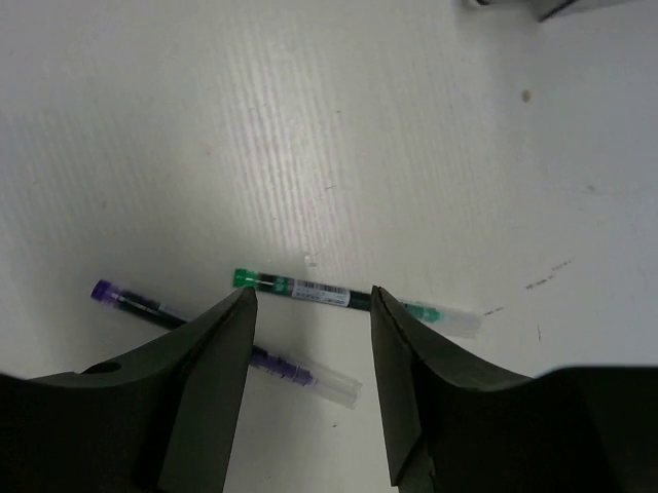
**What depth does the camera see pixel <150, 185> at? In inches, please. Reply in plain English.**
Depth: 7 inches.

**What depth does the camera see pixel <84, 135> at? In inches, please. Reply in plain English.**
Depth: 7 inches.

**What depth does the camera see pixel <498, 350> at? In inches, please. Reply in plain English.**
Depth: 10 inches.

